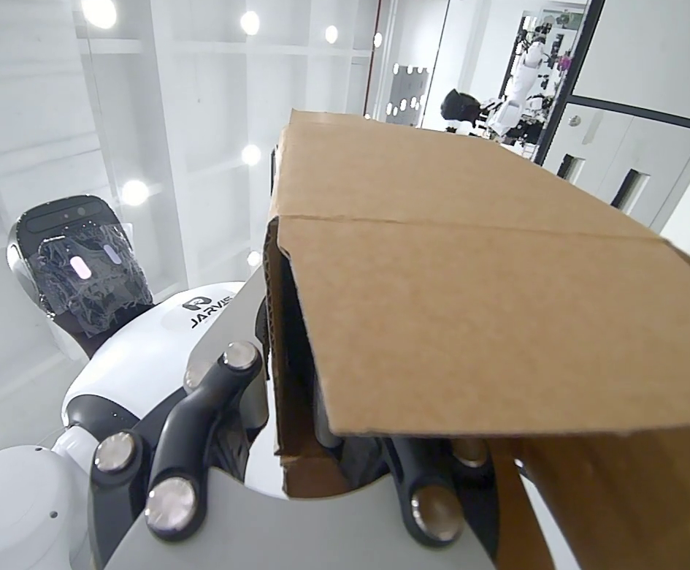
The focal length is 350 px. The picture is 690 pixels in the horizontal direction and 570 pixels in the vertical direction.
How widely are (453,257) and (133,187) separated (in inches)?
169.72

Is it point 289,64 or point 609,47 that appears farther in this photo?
point 289,64

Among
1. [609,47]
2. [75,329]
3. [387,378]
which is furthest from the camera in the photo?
[609,47]

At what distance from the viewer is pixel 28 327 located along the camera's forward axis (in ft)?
9.717

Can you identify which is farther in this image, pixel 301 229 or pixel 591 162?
pixel 591 162

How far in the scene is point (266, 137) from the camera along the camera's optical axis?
488.4cm

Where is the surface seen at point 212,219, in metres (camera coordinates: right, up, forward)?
(-1.808, 0.856, 4.519)

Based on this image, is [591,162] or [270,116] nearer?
[591,162]

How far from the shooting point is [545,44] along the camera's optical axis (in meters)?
1.813

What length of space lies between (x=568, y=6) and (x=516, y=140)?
187.29 inches

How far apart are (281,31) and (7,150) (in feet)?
12.558

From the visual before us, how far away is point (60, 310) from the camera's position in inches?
17.90

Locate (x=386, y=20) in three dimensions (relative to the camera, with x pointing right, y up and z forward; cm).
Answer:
(75.1, 483.2, 615.2)

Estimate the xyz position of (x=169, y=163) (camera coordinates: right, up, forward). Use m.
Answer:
(-1.931, 1.309, 3.584)

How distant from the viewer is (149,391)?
13.45 inches

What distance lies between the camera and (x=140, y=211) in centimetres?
377.0

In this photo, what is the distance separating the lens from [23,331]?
2924 millimetres

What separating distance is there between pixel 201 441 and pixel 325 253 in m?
0.047

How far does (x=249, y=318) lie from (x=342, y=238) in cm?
4.0

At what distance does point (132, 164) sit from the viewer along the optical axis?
350.2cm

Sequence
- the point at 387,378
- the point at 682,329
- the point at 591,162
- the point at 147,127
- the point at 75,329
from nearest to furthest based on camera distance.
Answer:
the point at 387,378
the point at 682,329
the point at 75,329
the point at 591,162
the point at 147,127

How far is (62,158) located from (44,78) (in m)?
0.608

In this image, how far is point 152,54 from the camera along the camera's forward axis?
10.245 feet
